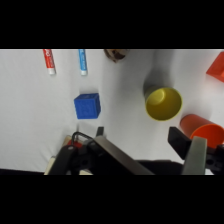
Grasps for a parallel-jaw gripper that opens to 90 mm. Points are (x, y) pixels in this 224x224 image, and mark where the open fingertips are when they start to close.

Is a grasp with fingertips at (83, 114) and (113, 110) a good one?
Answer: No

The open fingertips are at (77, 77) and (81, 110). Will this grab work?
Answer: No

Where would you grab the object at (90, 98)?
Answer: [[76, 94], [101, 114]]

